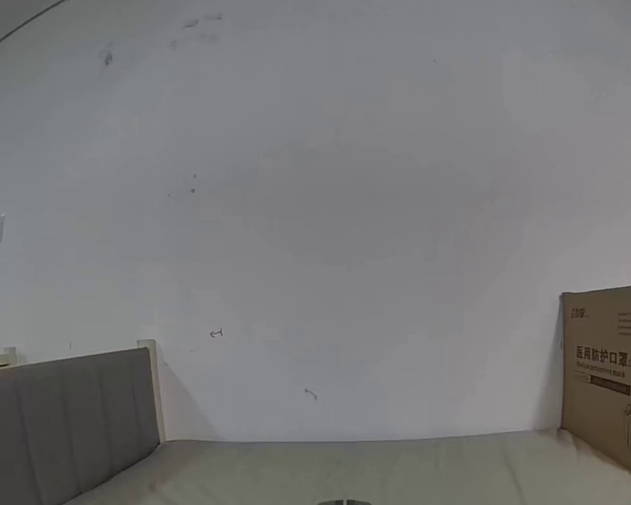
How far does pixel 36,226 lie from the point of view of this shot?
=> around 151 cm
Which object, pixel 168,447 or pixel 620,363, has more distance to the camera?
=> pixel 168,447
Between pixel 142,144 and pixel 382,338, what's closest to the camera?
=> pixel 382,338
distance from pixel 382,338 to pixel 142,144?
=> around 127 cm
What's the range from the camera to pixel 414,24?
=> around 140 cm
